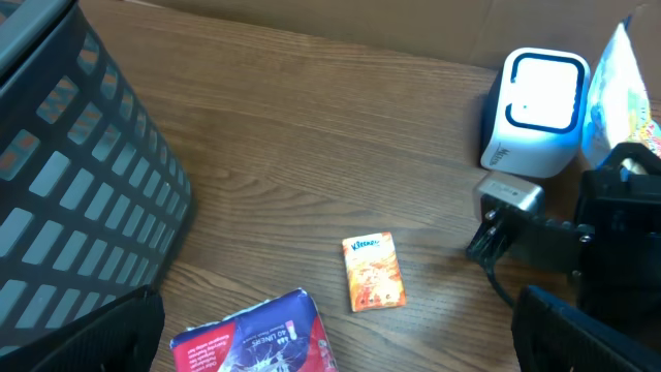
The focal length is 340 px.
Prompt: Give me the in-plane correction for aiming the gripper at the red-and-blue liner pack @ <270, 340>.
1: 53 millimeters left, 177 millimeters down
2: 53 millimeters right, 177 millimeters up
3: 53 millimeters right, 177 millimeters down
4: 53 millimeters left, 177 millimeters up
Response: 1

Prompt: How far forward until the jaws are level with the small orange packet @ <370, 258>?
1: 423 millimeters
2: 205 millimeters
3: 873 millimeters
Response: 2

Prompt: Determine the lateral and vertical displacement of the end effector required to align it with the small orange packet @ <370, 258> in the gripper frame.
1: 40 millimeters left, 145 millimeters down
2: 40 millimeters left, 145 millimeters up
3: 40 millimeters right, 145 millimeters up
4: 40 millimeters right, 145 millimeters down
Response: 4

